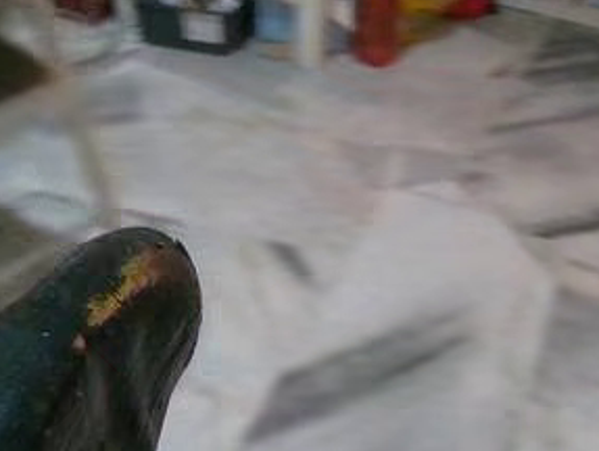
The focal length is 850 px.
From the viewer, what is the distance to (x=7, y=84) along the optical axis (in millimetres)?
885

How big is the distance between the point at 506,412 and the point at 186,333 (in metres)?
0.988

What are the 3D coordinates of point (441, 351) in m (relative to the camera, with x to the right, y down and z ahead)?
(0.188, 0.167, 1.103)

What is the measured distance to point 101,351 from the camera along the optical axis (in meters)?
0.075

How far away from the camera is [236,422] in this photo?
1016mm

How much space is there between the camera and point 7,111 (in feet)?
2.844

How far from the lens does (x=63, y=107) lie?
0.911 meters

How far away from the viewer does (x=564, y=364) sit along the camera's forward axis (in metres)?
1.085

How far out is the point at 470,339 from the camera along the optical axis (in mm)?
1120

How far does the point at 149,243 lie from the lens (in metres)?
0.093

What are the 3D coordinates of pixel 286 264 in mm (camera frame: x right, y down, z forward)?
(-16, 57, 1227)

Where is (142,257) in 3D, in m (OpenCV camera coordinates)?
(-0.016, 0.003, 0.089)

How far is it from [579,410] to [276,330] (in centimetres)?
40.2

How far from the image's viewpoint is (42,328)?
0.241 ft
